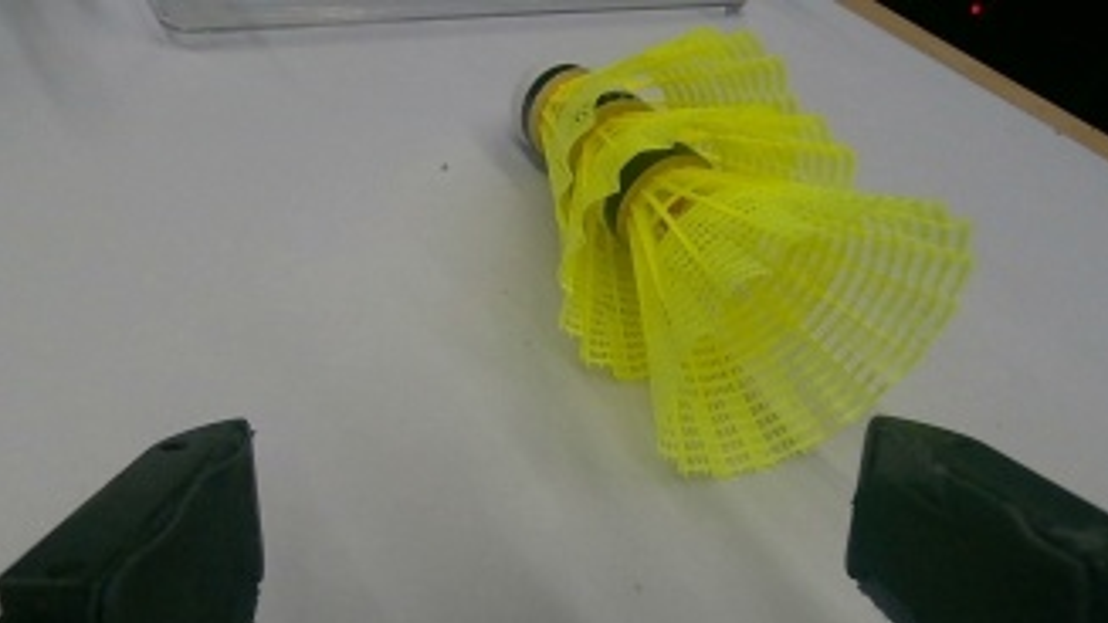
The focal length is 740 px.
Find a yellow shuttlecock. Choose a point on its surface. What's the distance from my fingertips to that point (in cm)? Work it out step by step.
Where the fingertips would meet: pixel (551, 449), depth ≈ 11.2 cm
Yellow shuttlecock: pixel (781, 292), depth ≈ 16.3 cm
Forward = object depth - fingertip depth = 16.3 - 11.2 = 5.1 cm
Right of the fingertips ≈ 5.5 cm
Down from the fingertips ≈ -3.2 cm
Total distance = √(forward² + right² + down²) = √(5.1² + 5.5² + (-3.2)²) = 8.2 cm
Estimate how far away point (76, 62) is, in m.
0.211
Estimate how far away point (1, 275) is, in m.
0.155
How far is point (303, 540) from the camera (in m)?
0.129
